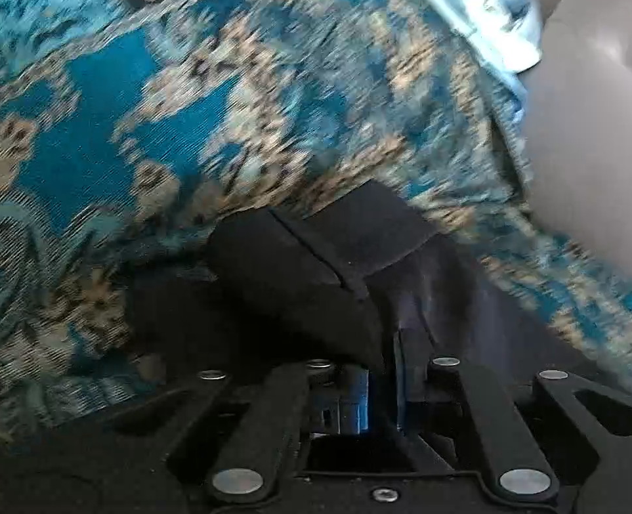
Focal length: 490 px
Less than 4 inches from the camera: is that where point [289, 415] is? (Y/N) Answer: Y
Less than 6 inches from the camera: is that where point [189, 459] is? (Y/N) Answer: Y
Less than 7 inches from the camera: is that where point [426, 49] is? (Y/N) Answer: N
Less than 8.6 inches from the camera: is that where point [624, 235] is? (Y/N) Answer: N
Less than 10 inches from the camera: is that where point [626, 20] is? (Y/N) Answer: N
Less than 13 inches from the camera: is that where point [508, 219] is? (Y/N) Answer: N
40 inches: is point [562, 34] farther than that from the camera? (Y/N) Answer: N
